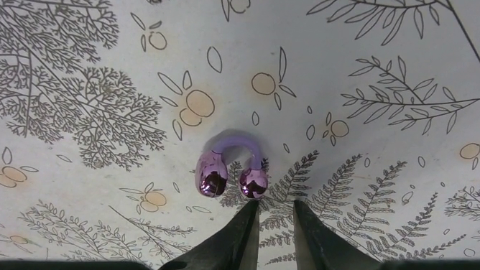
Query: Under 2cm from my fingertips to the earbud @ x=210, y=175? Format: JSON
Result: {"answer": false}
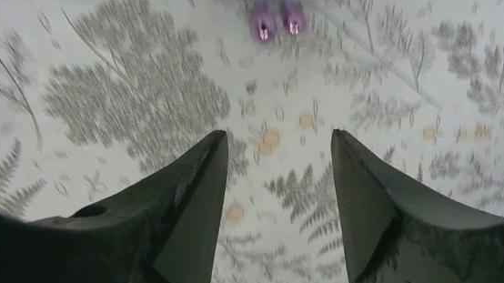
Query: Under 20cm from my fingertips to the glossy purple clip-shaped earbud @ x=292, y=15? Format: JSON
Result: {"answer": true}
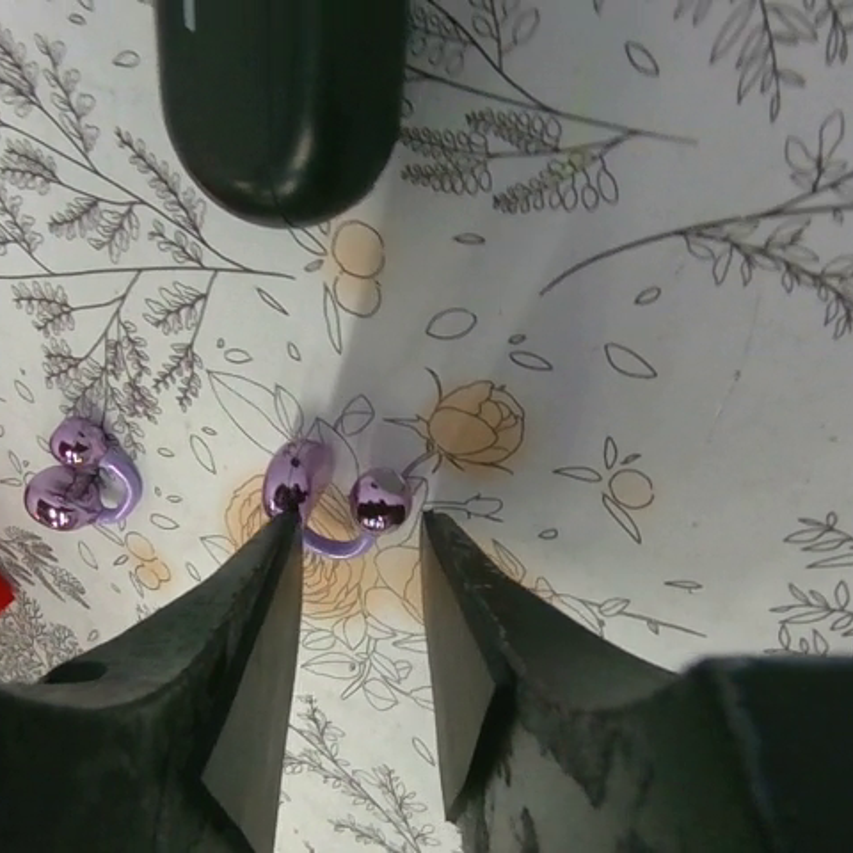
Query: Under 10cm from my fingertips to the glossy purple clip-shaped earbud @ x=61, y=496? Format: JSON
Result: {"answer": true}
